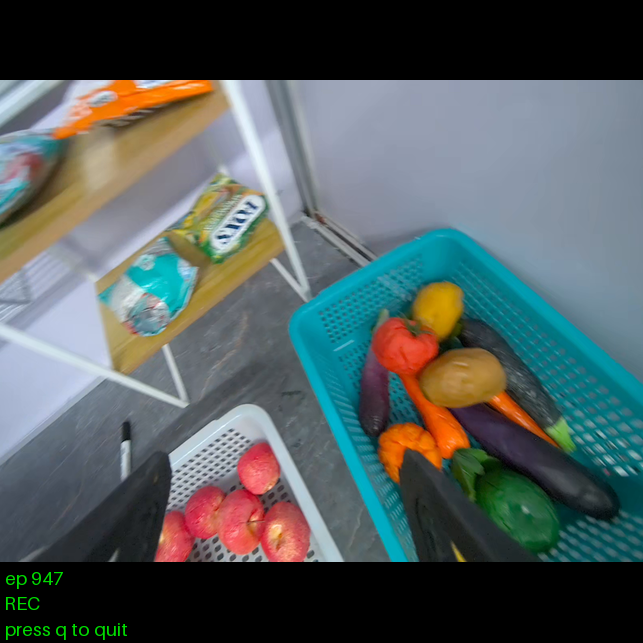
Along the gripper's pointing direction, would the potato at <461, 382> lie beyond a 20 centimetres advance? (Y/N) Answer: N
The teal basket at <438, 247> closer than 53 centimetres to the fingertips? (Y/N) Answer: Y
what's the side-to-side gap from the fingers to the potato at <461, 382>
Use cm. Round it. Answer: Just about 20 centimetres right.
